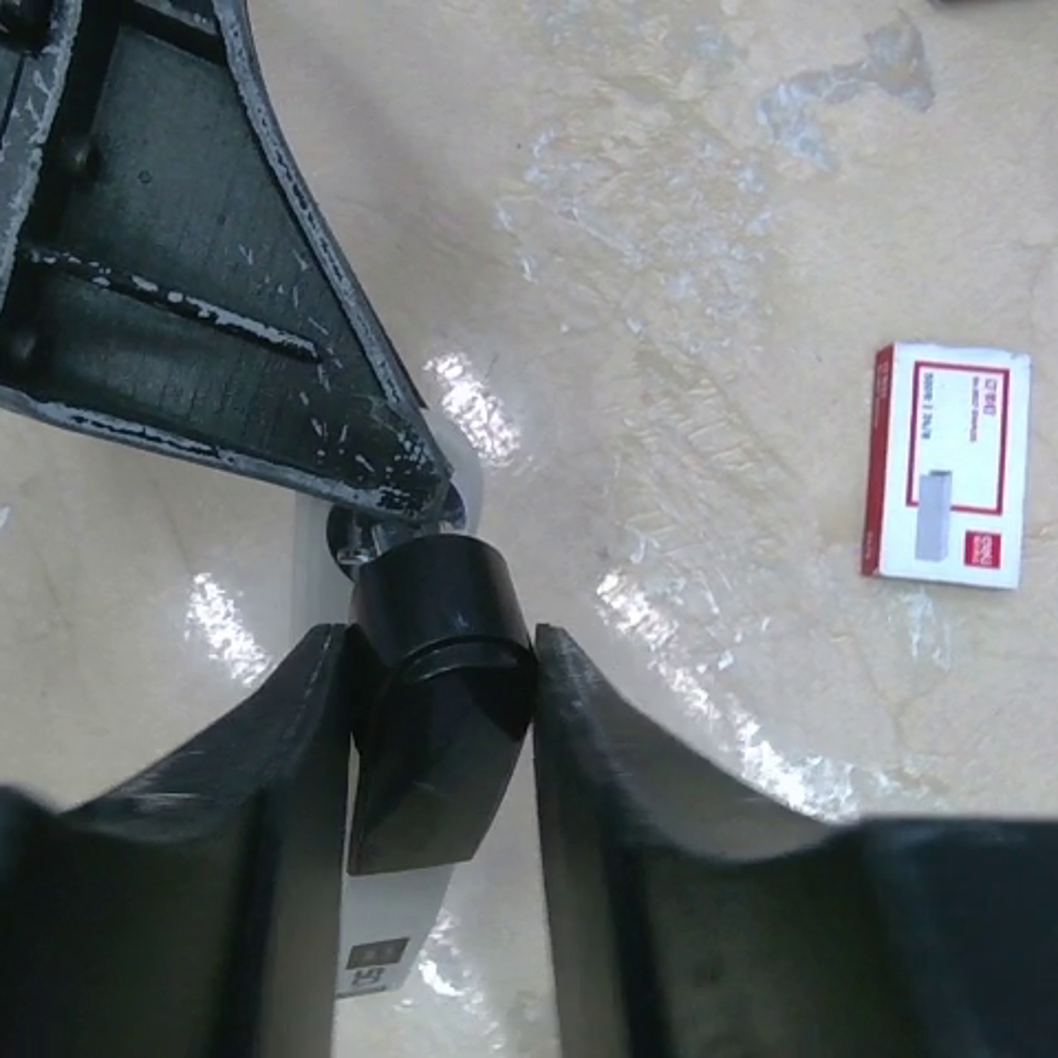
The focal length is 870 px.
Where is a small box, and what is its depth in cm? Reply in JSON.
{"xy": [948, 450], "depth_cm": 24.4}
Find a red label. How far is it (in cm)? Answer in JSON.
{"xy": [981, 545], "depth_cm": 24.1}
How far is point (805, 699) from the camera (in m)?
0.251
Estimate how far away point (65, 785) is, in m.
0.266
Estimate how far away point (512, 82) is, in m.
0.277
